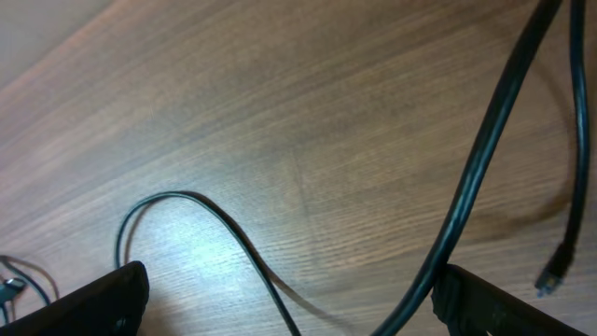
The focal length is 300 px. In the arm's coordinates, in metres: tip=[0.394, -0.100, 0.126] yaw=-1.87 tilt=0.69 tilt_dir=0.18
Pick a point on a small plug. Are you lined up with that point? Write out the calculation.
Small plug: at (550, 279)
Going straight down, the gripper lands at: (363, 246)
Gap right in the picture ≈ 0.108 m
Gap up in the picture ≈ -0.016 m
Picture right, in the arm's axes = (cos(yaw), sin(yaw)) = (cos(-1.87), sin(-1.87)) = (-0.295, -0.956)
Picture up, in the arm's axes = (-sin(yaw), cos(yaw)) = (0.956, -0.295)
Move = gap right × picture right + gap up × picture up = 0.108 × (-0.295, -0.956) + (-0.016) × (0.956, -0.295) = (-0.047, -0.099) m
Goal = tip + move = (0.394, -0.100) + (-0.047, -0.099) = (0.347, -0.199) m
Distance to move = √((-0.047)² + (-0.099)²) = 0.110 m
Lined up (within 0.02 m)? 0.110 ≥ 0.02, so no
